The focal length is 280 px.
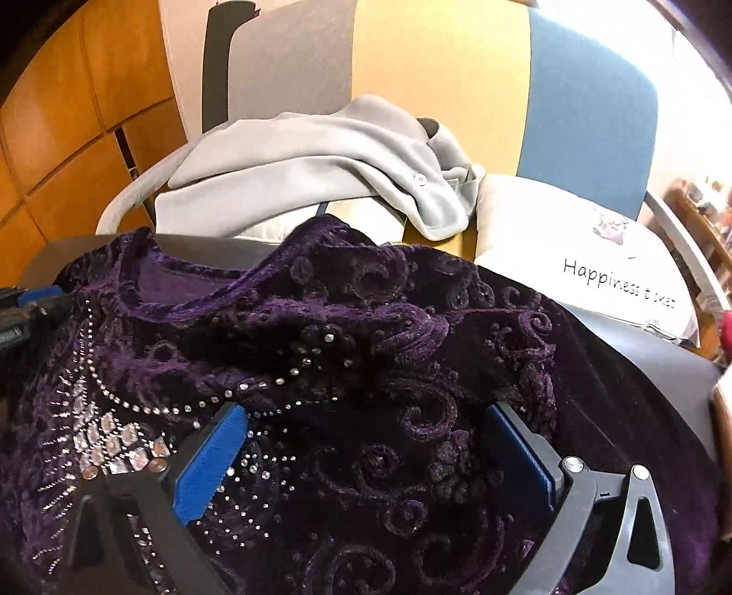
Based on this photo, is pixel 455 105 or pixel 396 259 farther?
pixel 455 105

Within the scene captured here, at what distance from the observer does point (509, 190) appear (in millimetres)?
405

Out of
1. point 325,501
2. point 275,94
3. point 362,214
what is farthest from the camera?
point 275,94

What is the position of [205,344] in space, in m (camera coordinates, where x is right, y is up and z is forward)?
(-0.077, -0.011, 0.122)

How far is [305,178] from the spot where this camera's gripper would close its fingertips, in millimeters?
360

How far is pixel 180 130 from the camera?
0.831m

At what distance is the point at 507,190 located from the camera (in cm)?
40.6

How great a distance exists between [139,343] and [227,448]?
91 millimetres

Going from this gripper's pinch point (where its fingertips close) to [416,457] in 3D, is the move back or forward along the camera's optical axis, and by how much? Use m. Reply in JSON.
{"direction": "back", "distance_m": 0.024}

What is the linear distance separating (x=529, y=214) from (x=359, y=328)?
1.295 ft

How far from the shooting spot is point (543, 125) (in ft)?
1.275

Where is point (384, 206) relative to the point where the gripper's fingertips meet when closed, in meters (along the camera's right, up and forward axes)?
(0.029, 0.210, 0.274)

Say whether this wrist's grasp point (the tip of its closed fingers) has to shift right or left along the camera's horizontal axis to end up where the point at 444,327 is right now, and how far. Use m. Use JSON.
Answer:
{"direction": "right", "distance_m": 0.033}

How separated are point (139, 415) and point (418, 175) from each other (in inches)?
17.95

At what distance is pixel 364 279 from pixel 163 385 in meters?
0.112

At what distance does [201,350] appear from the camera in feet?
0.400

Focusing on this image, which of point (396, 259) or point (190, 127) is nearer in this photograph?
point (396, 259)

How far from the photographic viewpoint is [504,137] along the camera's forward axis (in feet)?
1.440

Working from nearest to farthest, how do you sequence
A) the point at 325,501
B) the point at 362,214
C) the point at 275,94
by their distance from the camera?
the point at 325,501 < the point at 362,214 < the point at 275,94

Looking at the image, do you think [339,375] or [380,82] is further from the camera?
[380,82]

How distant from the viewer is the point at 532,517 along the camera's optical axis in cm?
6.0

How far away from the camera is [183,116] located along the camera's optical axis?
815 millimetres

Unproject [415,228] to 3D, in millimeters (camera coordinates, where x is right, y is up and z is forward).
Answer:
(81, 147, 428)

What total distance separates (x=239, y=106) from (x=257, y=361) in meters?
0.792

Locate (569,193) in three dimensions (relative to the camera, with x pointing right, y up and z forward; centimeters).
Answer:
(37.9, 23.5, 38.3)

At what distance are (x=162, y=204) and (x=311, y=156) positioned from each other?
310mm

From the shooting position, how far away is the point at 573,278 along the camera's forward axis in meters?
0.302
